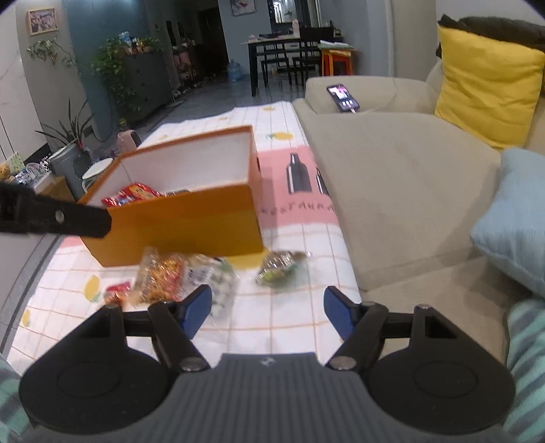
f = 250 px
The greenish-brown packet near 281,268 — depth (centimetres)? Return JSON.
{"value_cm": 29}
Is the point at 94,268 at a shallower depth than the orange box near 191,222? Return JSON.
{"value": false}
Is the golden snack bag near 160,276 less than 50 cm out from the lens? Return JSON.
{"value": true}
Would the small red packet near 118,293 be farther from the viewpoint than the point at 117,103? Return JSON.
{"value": false}
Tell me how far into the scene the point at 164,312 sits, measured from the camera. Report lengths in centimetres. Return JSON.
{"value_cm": 8}
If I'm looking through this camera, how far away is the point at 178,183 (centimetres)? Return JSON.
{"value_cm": 52}
